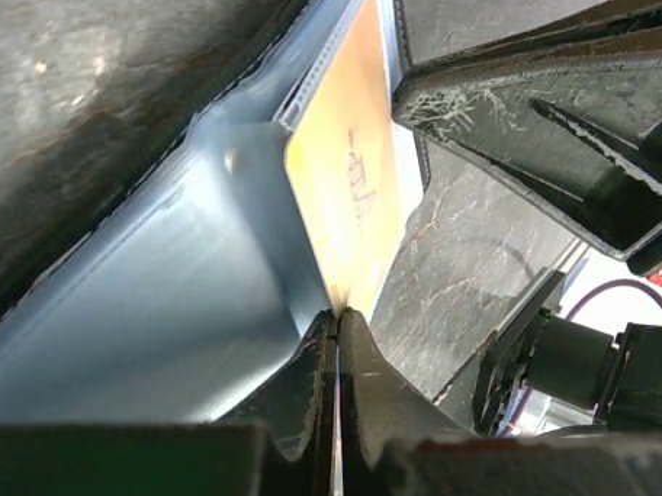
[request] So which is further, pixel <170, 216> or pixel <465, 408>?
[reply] Of pixel <170, 216> and pixel <465, 408>, the more distant from the viewpoint is pixel <465, 408>.
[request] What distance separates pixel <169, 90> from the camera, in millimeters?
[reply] Along the camera's viewing axis, pixel <169, 90> is 105 mm out.
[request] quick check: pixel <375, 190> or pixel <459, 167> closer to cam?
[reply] Between pixel <375, 190> and pixel <459, 167>, the one that comes first in depth is pixel <375, 190>.
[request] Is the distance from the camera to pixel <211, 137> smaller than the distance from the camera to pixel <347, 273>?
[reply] yes
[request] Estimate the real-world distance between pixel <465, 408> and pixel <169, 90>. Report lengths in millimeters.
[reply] Measured in 3D, the distance from pixel <465, 408> to pixel <169, 90> is 325 mm.
